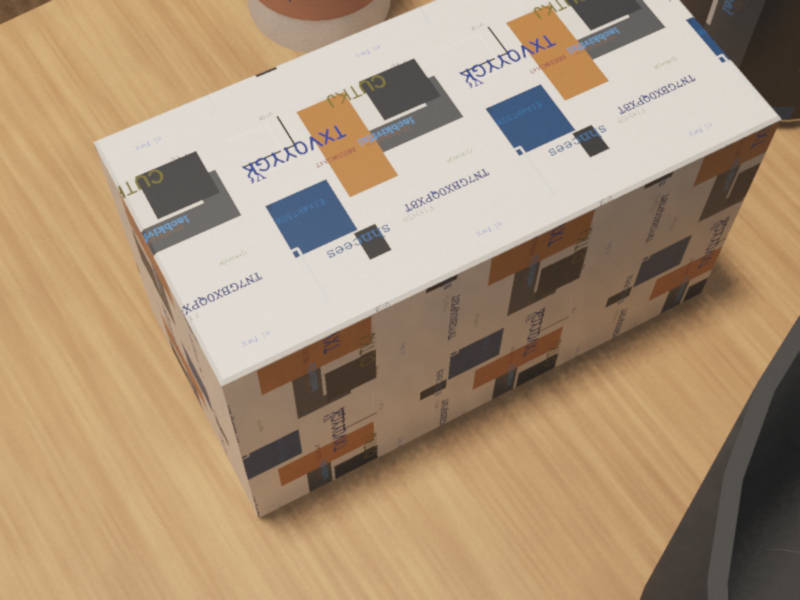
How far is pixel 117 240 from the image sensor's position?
0.347 m

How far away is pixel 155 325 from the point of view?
0.334 metres

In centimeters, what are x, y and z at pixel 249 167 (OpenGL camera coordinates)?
(-3.2, 2.8, -26.2)

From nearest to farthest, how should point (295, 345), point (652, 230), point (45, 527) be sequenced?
point (295, 345), point (652, 230), point (45, 527)

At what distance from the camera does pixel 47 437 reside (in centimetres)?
31.8

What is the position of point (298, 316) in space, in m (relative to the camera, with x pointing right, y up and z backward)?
(-0.020, -0.003, -0.245)

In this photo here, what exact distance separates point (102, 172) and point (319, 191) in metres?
0.121

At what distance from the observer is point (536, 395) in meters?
0.325

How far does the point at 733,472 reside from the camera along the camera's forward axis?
0.193 m

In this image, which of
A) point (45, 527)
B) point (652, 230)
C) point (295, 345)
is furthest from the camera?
point (45, 527)

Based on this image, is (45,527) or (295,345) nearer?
(295,345)

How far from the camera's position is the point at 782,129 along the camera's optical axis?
14.47 inches

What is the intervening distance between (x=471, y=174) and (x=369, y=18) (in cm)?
13.1

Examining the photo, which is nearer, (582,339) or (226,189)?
(226,189)

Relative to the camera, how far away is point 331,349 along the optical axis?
0.250 m

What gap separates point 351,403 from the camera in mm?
278

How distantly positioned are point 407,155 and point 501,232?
0.027m

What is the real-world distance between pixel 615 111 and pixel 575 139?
12 millimetres

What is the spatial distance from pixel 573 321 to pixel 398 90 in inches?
2.99

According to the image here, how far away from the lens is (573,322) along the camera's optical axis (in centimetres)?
30.8

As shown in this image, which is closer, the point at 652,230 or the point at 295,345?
the point at 295,345

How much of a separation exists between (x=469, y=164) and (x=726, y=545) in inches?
4.18

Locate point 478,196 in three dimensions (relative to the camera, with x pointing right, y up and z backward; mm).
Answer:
(16, 22, -259)
